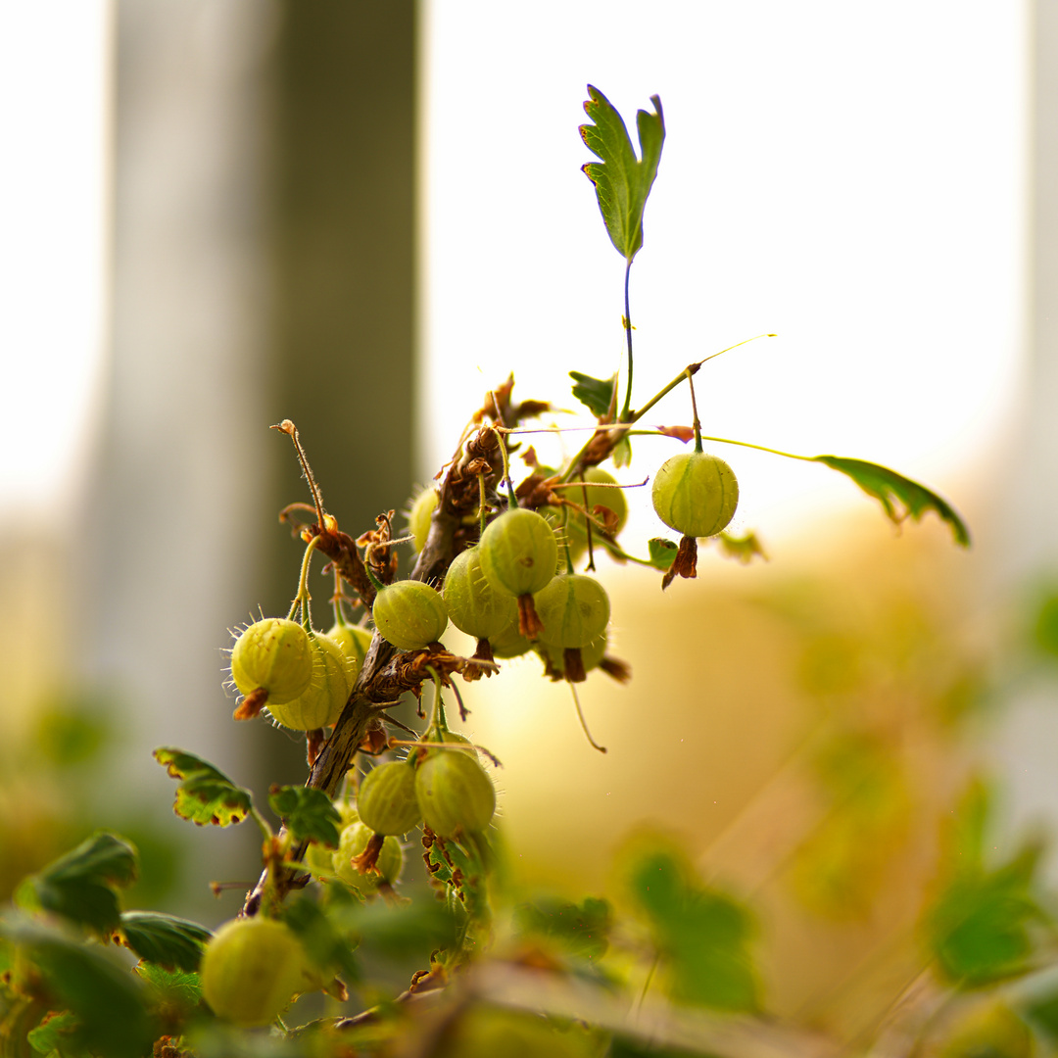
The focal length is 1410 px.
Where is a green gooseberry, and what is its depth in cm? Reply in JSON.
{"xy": [318, 690], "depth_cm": 22.7}
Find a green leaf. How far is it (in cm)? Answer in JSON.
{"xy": [622, 168], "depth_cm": 23.4}
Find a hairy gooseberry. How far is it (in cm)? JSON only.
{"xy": [254, 970], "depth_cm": 18.5}
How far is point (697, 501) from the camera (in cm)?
22.6
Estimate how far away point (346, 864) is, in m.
0.229
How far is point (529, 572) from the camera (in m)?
0.210
